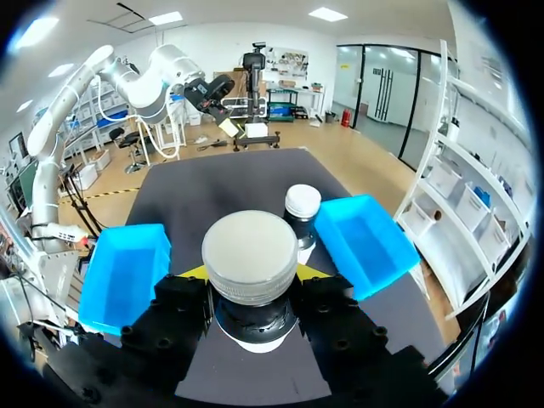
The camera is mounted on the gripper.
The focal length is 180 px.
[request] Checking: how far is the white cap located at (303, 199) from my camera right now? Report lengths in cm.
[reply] 19.7 cm.
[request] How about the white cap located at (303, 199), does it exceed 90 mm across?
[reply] No.
